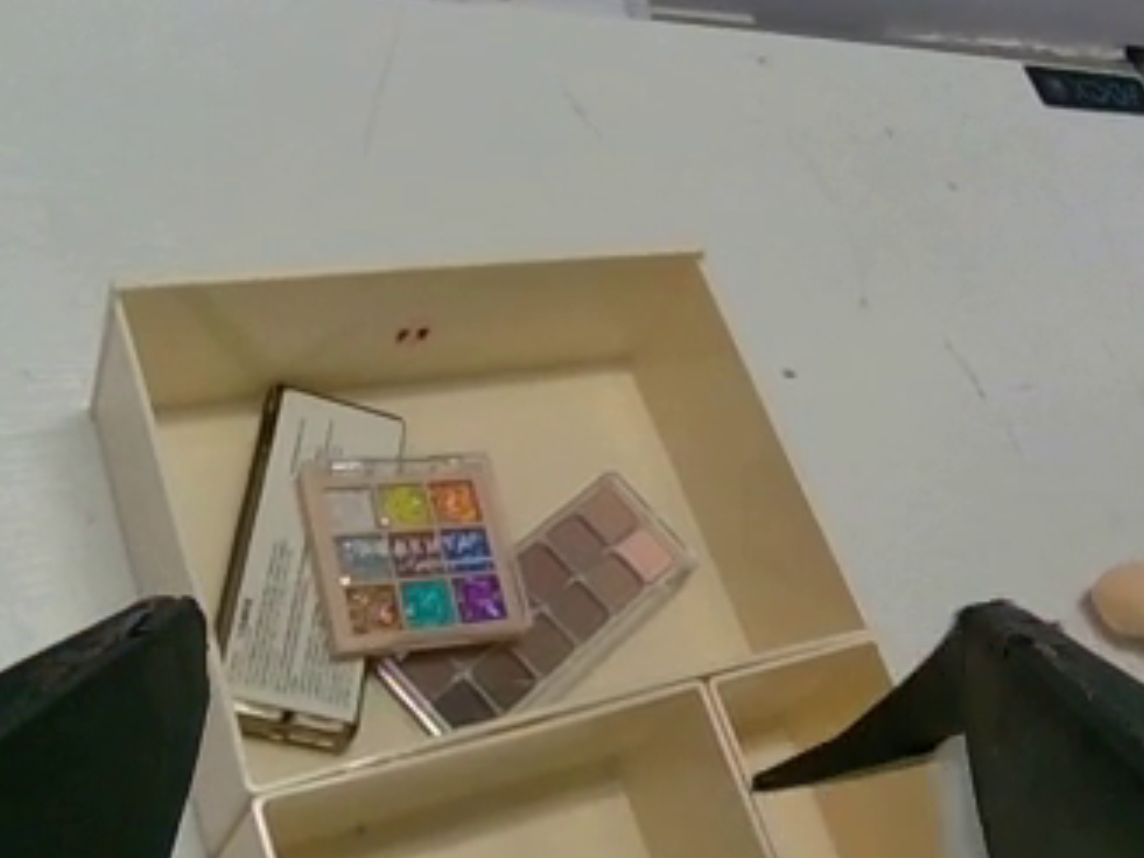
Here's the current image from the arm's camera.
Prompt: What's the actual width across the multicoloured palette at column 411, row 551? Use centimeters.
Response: 7.0 centimeters

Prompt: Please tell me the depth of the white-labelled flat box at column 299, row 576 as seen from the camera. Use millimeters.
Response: 463 millimeters

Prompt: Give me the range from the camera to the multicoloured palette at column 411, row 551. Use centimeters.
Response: 47.9 centimeters

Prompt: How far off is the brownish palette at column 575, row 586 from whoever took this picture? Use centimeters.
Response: 51.6 centimeters

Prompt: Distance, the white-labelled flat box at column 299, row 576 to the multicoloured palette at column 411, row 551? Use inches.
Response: 1.6 inches

